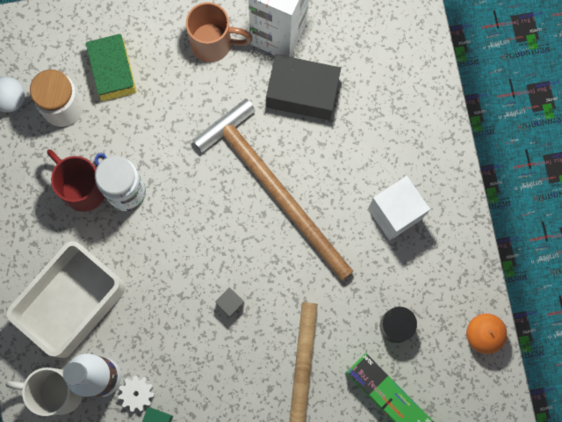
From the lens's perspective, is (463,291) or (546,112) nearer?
(463,291)

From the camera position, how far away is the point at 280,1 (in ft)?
4.88

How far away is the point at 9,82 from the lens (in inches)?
64.10

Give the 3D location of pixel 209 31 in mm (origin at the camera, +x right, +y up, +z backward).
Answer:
(-118, 296, -1697)

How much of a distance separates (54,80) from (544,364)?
1.27 metres

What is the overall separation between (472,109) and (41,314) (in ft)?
3.87

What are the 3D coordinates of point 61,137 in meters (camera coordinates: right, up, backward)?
(-0.356, 0.119, -1.666)

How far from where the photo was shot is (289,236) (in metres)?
1.64

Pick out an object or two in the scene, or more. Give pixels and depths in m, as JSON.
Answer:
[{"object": "bottle", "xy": [92, 375], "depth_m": 1.423}]

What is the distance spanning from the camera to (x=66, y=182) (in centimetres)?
164.9

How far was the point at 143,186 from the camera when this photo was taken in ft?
5.29

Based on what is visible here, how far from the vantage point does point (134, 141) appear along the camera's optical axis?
1.67m

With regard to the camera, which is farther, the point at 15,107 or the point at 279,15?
the point at 15,107

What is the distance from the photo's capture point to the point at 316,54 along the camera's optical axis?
1.70 m

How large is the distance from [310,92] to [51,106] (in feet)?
1.32

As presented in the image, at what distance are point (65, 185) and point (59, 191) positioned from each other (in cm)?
4.7

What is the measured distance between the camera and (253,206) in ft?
5.41

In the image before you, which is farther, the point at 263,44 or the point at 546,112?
the point at 546,112
